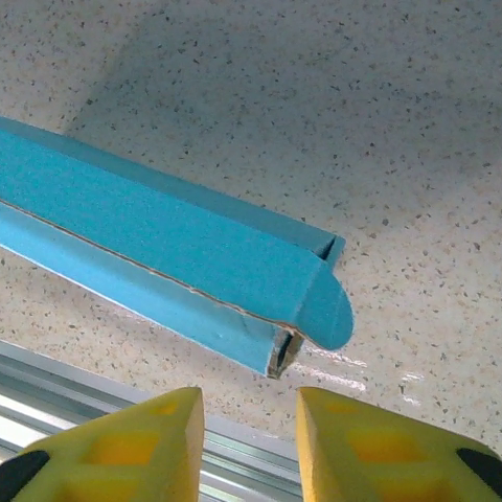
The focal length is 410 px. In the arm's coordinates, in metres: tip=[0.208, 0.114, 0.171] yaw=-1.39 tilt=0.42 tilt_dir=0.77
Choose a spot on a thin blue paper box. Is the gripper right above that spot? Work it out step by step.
Thin blue paper box: at (233, 274)
Spot straight below the gripper: (271, 361)
Error right in the picture ≈ -0.009 m
Error up in the picture ≈ 0.027 m
Picture right, in the arm's axes = (cos(yaw), sin(yaw)) = (cos(-1.39), sin(-1.39)) = (0.180, -0.984)
Picture up, in the arm's axes = (-sin(yaw), cos(yaw)) = (0.984, 0.180)
Move = error right × picture right + error up × picture up = -0.009 × (0.180, -0.984) + 0.027 × (0.984, 0.180) = (0.025, 0.014) m
New position = tip + move = (0.208, 0.114) + (0.025, 0.014) = (0.233, 0.128) m
Length of the move = √(0.025² + 0.014²) = 0.029 m
Lined up (within 0.02 m)? 0.029 ≥ 0.02, so no
